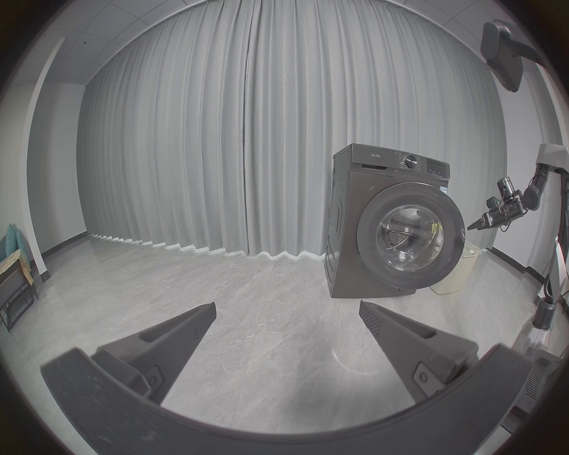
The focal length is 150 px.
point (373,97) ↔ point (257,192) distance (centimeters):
120.6
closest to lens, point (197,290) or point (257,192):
point (197,290)
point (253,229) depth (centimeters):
127.2
